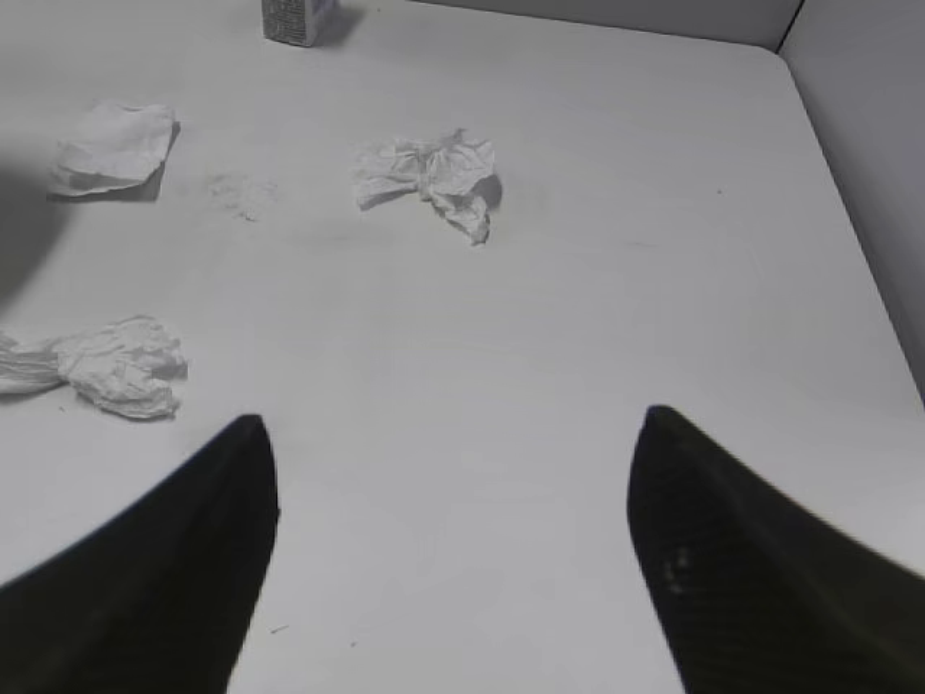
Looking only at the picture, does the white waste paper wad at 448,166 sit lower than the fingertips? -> no
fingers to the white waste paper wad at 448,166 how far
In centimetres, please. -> 37.5 centimetres
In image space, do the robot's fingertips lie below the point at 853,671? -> no
